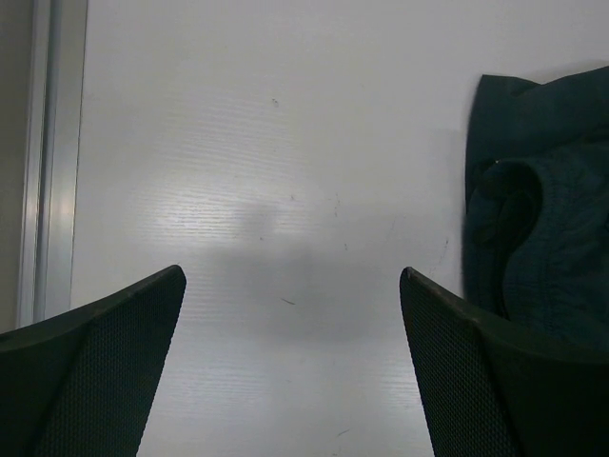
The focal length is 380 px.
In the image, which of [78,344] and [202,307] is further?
[202,307]

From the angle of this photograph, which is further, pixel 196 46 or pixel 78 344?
pixel 196 46

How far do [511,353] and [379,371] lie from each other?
0.922ft

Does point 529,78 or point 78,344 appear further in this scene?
point 529,78

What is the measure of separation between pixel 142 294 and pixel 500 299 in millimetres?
298

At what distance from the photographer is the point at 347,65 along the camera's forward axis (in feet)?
1.057

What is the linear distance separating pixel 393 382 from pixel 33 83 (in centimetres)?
38.9

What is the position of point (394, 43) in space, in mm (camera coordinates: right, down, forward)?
(82, -165, 328)

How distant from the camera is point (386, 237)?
328 mm

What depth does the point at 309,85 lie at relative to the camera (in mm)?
318

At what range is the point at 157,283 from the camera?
124 millimetres

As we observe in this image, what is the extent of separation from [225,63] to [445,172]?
0.702ft

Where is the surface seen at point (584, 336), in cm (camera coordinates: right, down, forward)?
(23.5, 8.8, 30.3)

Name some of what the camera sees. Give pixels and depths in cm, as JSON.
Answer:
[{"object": "metal rail", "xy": [43, 153], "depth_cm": 29.4}]

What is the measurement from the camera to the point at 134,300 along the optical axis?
0.351 feet

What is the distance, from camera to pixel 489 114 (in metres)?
0.327

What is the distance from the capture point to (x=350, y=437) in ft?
1.068

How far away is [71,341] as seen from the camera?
79 mm
